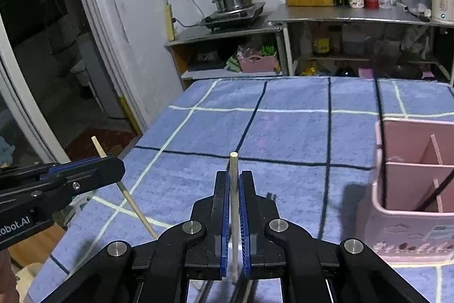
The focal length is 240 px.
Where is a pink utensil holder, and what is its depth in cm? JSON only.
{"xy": [255, 63], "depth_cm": 131.9}
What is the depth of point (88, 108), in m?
2.63
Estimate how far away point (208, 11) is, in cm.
169.7
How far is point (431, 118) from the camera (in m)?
0.36
